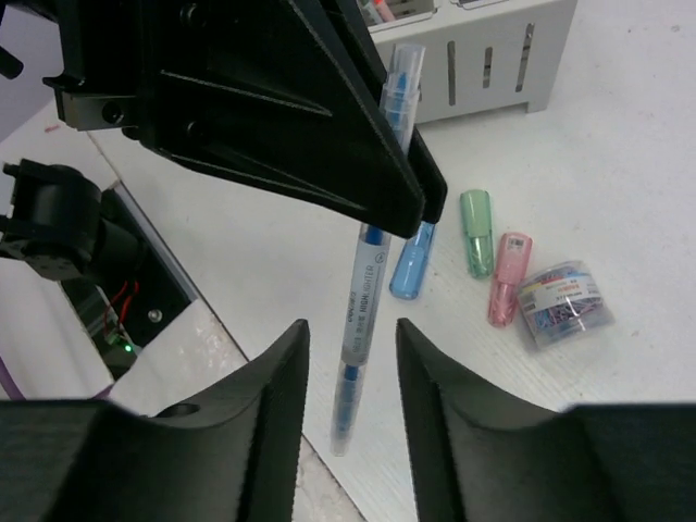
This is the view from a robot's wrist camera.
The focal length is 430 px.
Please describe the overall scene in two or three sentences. The photograph shows black robotic gripper parts above a white tabletop, with a slender highlighter held upright between dark fingers. Several small, colourful items rest on the table, and part of a white slotted container is visible at the top. Further black mechanical equipment with some red wiring can be seen at the left.
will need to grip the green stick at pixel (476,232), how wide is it 2.4 cm
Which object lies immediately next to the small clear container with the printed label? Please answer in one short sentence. A pink stick-shaped object lies immediately next to the small clear container.
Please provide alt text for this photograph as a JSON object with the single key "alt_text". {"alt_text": "A black robotic gripper holds a highlighter above a white tabletop on which several small items lie."}
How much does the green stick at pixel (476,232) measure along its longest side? 8.5 cm
